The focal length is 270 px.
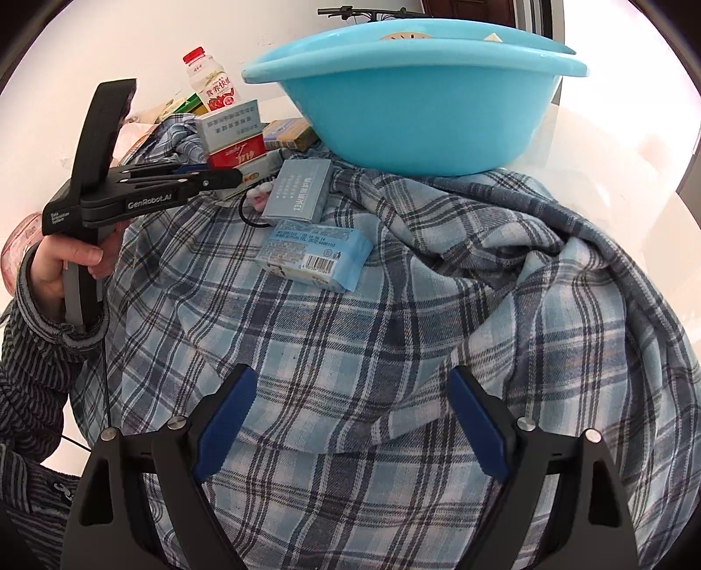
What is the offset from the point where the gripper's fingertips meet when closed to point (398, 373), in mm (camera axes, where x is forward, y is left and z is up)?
(20, -27, -10)

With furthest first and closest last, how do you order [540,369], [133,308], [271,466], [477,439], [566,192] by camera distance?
[133,308] → [566,192] → [271,466] → [540,369] → [477,439]

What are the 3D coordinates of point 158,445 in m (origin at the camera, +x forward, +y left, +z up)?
(0.055, 0.056, -0.045)

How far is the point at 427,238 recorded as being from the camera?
153mm

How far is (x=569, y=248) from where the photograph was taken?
4.32 inches

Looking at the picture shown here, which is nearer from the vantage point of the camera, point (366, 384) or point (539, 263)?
point (539, 263)

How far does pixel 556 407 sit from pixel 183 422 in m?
0.17

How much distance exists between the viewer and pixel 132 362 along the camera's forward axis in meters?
0.20

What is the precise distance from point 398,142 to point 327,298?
0.12 meters

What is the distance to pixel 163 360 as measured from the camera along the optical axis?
0.675 feet

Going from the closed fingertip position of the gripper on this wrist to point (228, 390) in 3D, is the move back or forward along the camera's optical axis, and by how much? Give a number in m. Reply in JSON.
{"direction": "back", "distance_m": 0.040}

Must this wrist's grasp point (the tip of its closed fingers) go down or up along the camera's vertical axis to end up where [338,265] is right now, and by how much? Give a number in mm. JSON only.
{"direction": "up", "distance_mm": 54}

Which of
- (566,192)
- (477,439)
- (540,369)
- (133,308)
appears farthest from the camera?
(133,308)

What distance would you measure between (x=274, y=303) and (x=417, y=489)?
15.9cm

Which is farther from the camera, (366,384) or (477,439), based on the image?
(366,384)

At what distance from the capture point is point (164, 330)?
223mm

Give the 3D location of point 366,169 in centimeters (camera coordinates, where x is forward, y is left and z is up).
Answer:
(19.2, -1.3, 9.6)

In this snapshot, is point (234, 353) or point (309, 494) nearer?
point (309, 494)

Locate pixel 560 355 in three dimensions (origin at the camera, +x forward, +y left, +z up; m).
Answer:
(0.106, -0.111, -0.032)

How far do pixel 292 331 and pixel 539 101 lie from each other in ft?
0.78

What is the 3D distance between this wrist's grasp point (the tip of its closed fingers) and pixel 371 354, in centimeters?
3.2

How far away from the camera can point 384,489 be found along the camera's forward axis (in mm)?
120

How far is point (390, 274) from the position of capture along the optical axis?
170 mm

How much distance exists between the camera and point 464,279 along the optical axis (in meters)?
0.14

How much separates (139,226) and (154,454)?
38.0 cm

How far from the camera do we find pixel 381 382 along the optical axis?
15.0 cm

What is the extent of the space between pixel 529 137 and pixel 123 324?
17.73 inches
